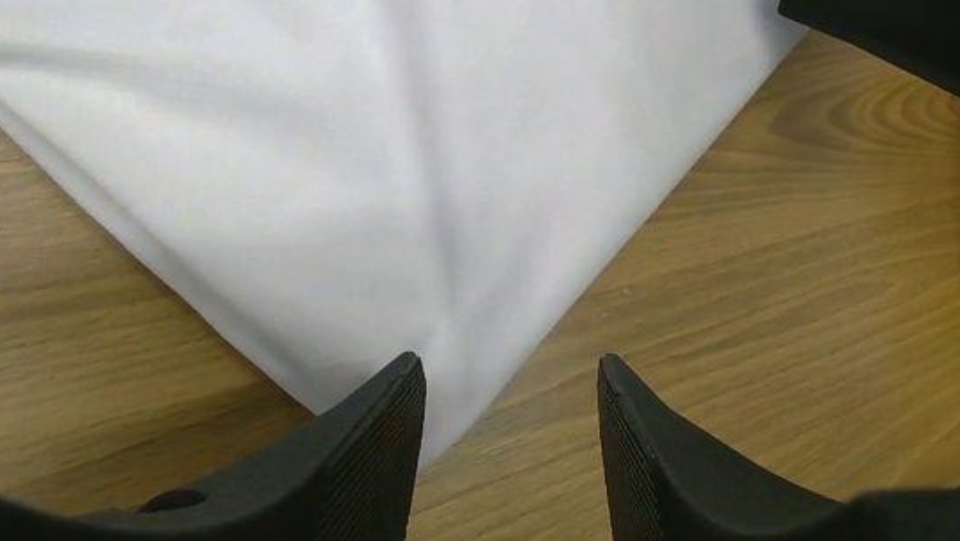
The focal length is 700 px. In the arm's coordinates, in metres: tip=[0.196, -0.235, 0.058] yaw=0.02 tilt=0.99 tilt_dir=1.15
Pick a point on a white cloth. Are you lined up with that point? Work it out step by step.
White cloth: at (372, 79)
Where the gripper would land if lowered straight down: (425, 352)
Offset right in the image ≈ -0.014 m
Offset up in the image ≈ 0.070 m
Image right, in the arm's axes = (cos(yaw), sin(yaw)) = (cos(0.02), sin(0.02)) = (1.000, 0.020)
Image up, in the arm's axes = (-sin(yaw), cos(yaw)) = (-0.020, 1.000)
Move = offset right × image right + offset up × image up = -0.014 × (1.000, 0.020) + 0.070 × (-0.020, 1.000) = (-0.015, 0.070) m
New position = tip + move = (0.196, -0.235) + (-0.015, 0.070) = (0.181, -0.165) m
Length of the move = √((-0.015)² + 0.070²) = 0.072 m
Lined up (within 0.02 m)? 0.072 ≥ 0.02, so no
